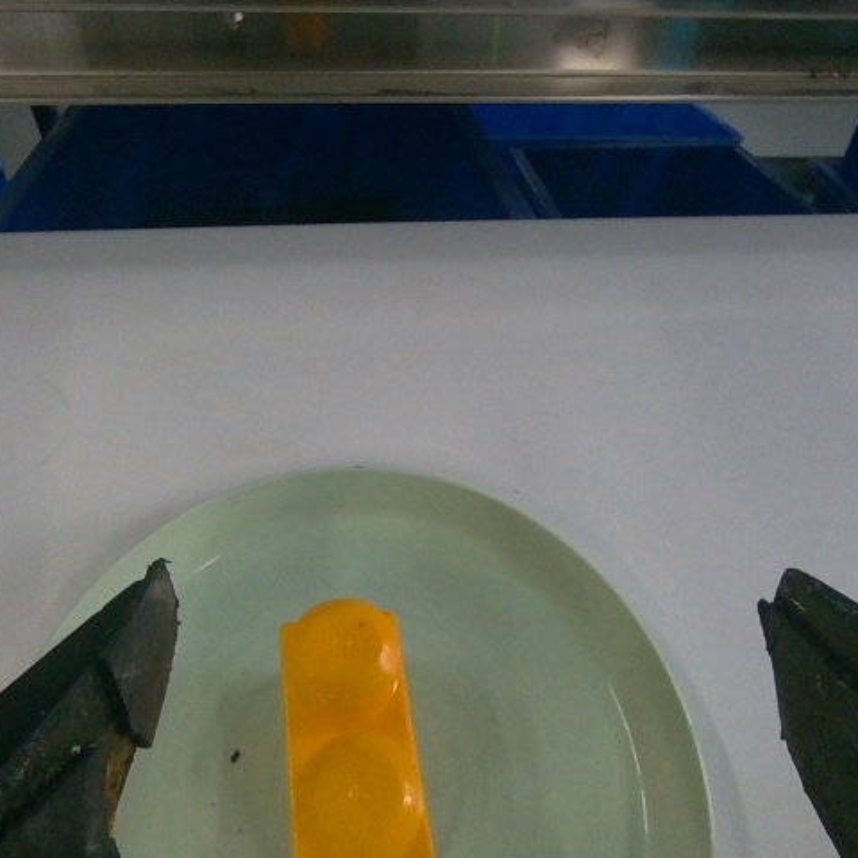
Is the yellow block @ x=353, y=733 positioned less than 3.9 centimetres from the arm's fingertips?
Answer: No
